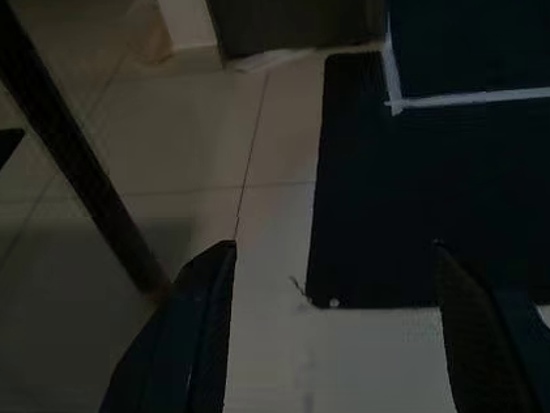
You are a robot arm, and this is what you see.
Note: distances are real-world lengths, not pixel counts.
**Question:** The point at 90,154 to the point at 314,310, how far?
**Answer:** 46.3 centimetres

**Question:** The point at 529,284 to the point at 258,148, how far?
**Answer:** 68.9 centimetres

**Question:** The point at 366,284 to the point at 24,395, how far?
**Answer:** 64.6 centimetres

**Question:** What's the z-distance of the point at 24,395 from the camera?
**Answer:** 96.1 centimetres

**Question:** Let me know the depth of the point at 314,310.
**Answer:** 95.7 centimetres

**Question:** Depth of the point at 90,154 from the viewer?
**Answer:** 79.5 centimetres

